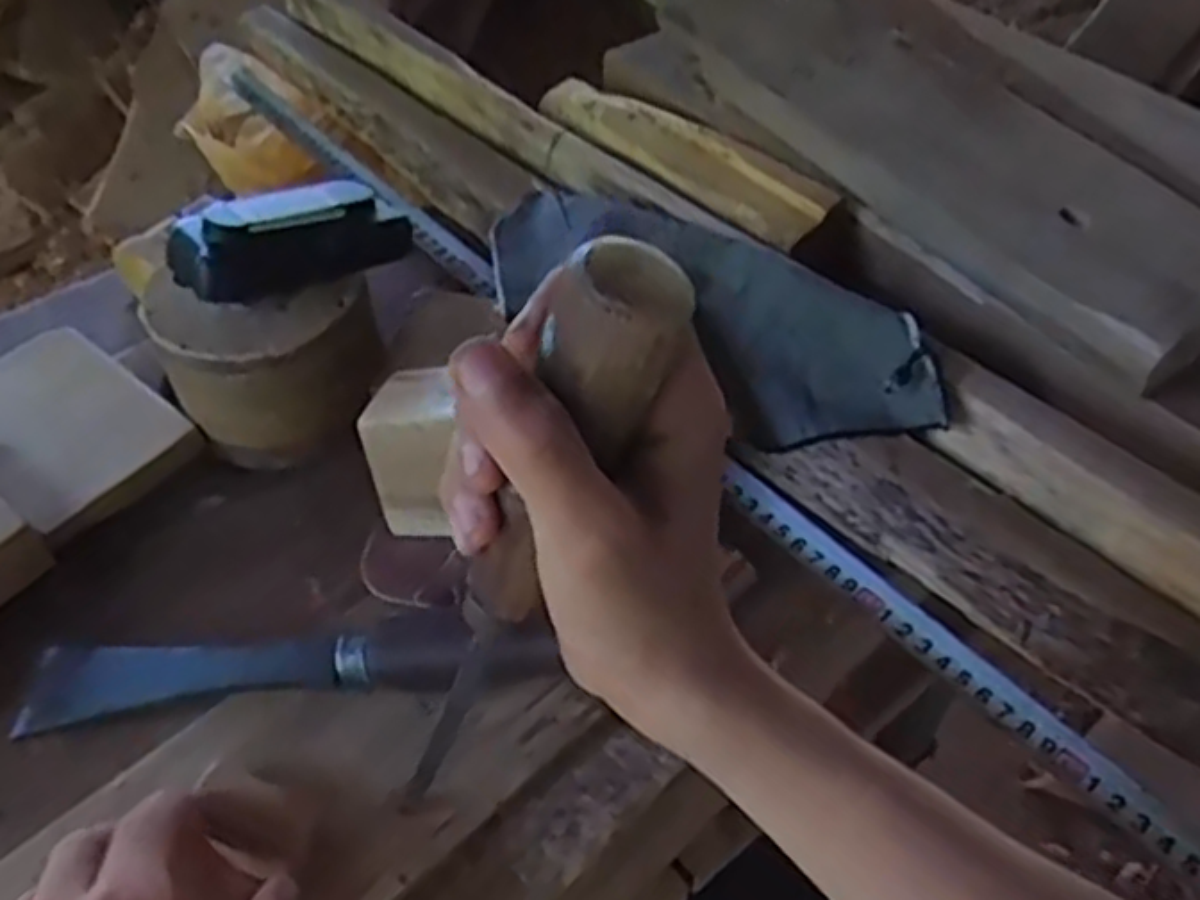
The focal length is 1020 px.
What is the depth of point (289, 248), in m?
0.451
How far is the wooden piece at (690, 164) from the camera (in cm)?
60.0
